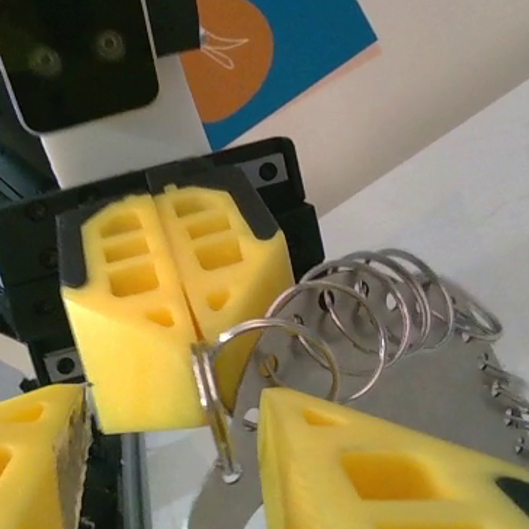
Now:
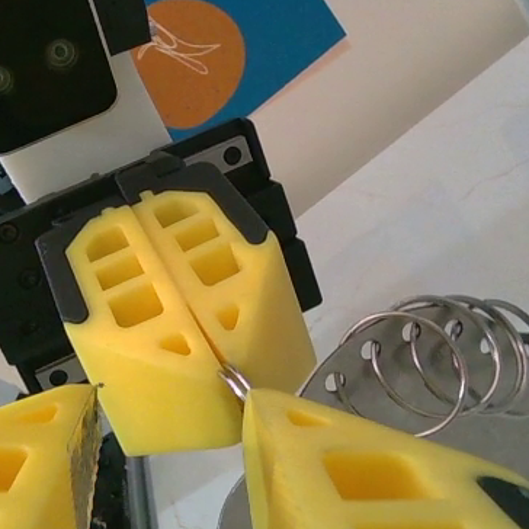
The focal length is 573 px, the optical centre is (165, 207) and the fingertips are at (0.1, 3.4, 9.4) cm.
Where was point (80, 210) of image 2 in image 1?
[107, 197]
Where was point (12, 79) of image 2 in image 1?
[61, 62]
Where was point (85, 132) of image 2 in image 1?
[124, 125]
